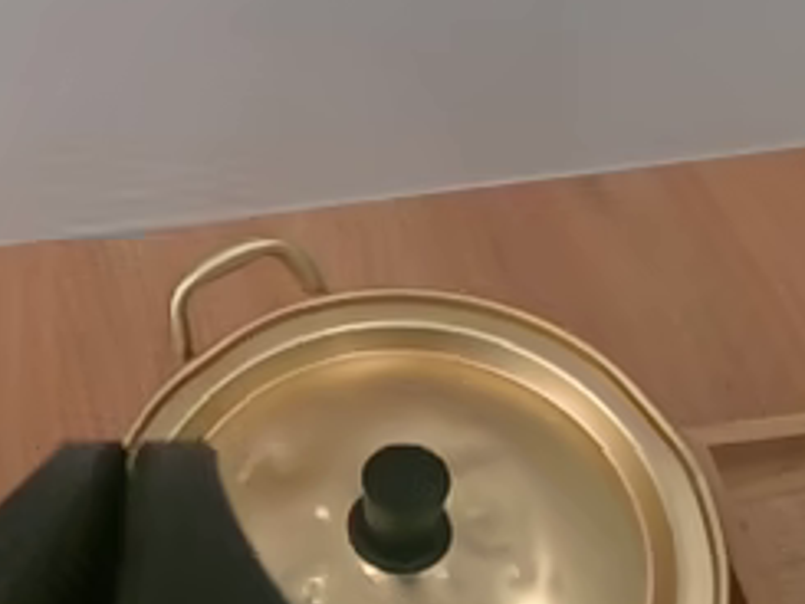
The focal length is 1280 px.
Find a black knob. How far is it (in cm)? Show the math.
Pixel: (399, 530)
Edge pixels: (399, 444), (399, 572)
Size in the image = 572 - 444 = 128 px
Real size ≈ 3.4 cm
Distance from the camera = focal length × real size / size in the image = 1280 × 3.4 / 128 = 34.0 cm
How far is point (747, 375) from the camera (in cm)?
47.0
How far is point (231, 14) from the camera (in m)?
0.47
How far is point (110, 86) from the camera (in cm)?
48.6
